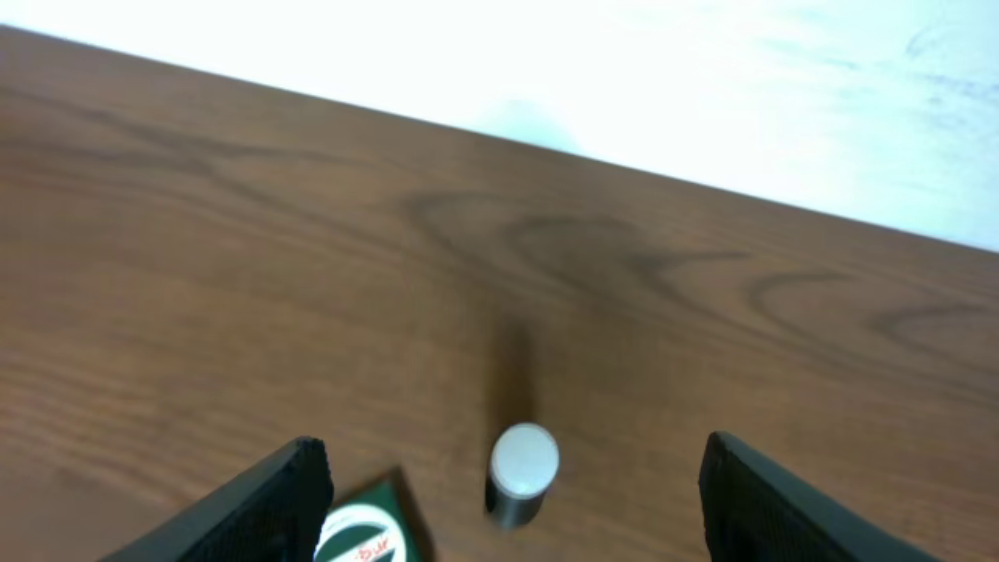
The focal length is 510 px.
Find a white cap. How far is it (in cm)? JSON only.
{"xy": [525, 451], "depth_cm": 22.9}
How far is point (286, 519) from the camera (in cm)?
7.8
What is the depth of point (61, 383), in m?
0.33
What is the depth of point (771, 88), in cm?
36.1
